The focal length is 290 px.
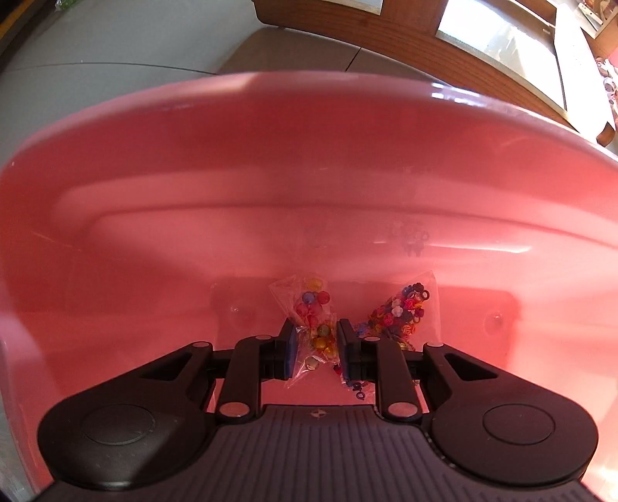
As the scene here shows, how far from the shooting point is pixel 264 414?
6.0 cm

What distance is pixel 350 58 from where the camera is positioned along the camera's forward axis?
0.707 ft

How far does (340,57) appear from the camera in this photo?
21.6 cm

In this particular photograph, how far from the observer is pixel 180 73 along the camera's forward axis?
0.214m

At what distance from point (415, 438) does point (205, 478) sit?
0.143ft

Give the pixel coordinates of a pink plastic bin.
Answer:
(192, 192)

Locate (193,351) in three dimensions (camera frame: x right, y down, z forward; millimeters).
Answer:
(-42, 32, 89)

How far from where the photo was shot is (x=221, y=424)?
56 mm

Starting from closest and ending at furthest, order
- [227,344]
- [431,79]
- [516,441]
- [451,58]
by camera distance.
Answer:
[516,441]
[227,344]
[451,58]
[431,79]

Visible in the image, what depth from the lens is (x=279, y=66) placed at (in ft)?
0.701

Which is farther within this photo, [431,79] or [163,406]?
[431,79]

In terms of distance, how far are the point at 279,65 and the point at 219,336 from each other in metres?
0.227

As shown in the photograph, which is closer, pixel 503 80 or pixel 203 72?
pixel 503 80

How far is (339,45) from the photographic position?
21.8cm

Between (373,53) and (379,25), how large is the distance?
3.3 centimetres

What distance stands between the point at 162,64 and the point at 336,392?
33.9 centimetres

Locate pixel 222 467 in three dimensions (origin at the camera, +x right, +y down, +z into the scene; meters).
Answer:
(-0.018, 0.040, 0.042)

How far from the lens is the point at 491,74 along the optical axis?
0.179 m
